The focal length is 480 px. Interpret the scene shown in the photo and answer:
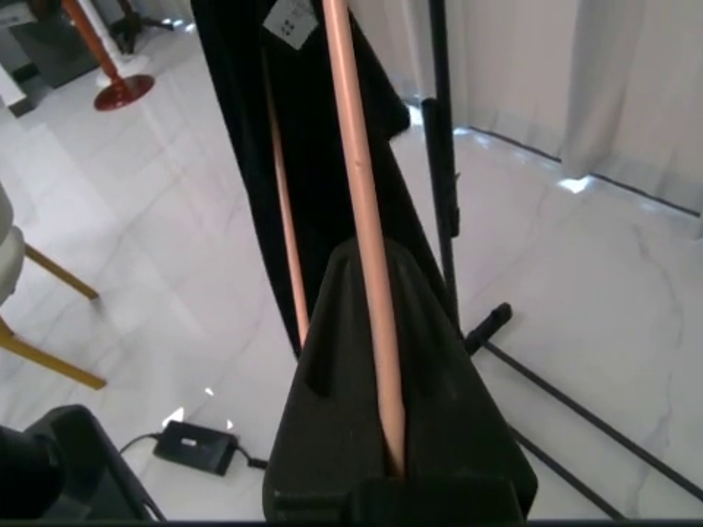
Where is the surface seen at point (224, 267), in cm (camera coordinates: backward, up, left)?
(-165.8, -1.4, 44.8)

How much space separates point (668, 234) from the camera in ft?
4.483

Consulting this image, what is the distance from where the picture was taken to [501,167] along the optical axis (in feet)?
5.561

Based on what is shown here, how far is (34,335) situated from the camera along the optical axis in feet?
5.407

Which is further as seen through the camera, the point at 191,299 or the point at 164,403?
the point at 191,299

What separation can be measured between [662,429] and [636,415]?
5.4 centimetres

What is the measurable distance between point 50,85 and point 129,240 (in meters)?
2.100

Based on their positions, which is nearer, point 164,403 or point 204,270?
point 164,403

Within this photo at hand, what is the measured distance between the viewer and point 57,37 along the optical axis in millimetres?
2986

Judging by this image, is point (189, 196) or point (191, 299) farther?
point (189, 196)

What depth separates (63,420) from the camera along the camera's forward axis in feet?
1.533

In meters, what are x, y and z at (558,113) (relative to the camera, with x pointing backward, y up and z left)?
(-1.517, 0.472, -0.651)

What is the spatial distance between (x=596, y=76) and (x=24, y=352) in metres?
1.723

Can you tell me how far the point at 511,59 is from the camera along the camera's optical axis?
1.529 metres

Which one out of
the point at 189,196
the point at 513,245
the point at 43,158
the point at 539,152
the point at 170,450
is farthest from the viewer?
the point at 43,158

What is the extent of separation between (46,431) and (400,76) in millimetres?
1805

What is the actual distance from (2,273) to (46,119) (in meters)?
2.298

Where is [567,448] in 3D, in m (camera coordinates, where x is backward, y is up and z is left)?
(-1.064, -0.411, -0.478)

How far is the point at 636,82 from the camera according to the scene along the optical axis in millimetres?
1296

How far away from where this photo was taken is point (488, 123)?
1.794 m

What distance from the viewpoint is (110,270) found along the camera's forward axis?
178.6 cm

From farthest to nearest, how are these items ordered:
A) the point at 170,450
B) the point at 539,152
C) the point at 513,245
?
the point at 539,152
the point at 513,245
the point at 170,450

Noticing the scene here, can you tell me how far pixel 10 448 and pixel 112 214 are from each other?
1.835 meters
